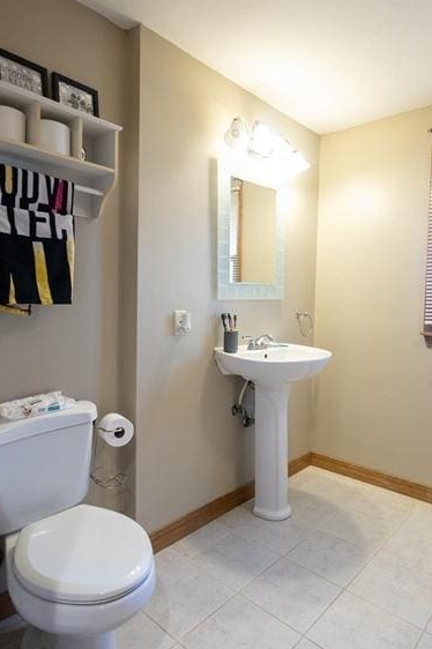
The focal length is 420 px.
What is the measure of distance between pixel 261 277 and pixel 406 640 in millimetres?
1730

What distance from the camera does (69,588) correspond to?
1.13 metres

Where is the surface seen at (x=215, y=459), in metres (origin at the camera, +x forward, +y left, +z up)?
(2.25, 0.00, -0.71)

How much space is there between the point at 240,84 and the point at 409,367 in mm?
1858

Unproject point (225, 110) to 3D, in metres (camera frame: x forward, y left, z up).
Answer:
(2.15, -0.05, 1.10)

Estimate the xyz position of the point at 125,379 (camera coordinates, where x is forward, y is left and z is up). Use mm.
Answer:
(1878, 392, -239)

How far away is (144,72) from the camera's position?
70.1 inches

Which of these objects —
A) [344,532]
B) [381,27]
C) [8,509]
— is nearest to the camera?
[8,509]

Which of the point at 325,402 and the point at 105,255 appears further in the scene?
the point at 325,402

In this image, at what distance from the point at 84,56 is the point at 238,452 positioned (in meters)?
2.02

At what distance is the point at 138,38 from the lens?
5.78 feet

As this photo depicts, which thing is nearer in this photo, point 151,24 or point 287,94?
point 151,24

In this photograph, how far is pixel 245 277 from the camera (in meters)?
2.32

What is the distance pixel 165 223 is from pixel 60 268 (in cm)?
55

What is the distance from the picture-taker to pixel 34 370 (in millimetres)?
1620

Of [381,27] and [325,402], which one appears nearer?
[381,27]

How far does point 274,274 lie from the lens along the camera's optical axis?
2495mm

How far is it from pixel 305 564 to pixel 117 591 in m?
1.05

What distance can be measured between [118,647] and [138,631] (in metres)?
0.09

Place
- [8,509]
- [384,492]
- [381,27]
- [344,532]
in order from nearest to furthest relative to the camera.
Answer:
[8,509]
[381,27]
[344,532]
[384,492]

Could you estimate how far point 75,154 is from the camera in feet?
5.12

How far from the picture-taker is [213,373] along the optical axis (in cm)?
220

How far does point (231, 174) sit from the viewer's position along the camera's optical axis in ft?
7.15
